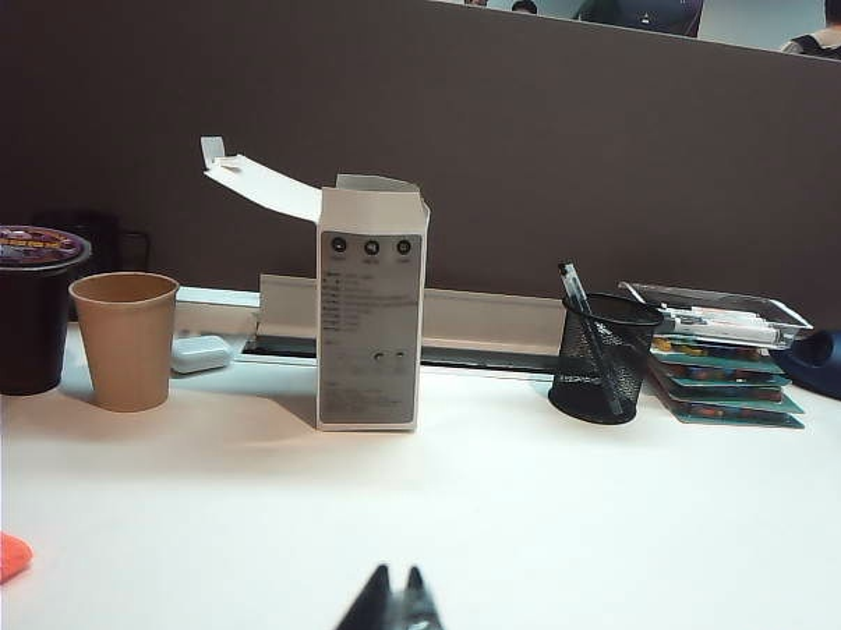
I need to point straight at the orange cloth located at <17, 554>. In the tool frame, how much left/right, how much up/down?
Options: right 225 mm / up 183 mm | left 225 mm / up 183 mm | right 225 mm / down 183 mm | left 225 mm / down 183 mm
left 225 mm / down 183 mm
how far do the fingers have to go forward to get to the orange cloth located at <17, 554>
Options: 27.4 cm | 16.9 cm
16.9 cm
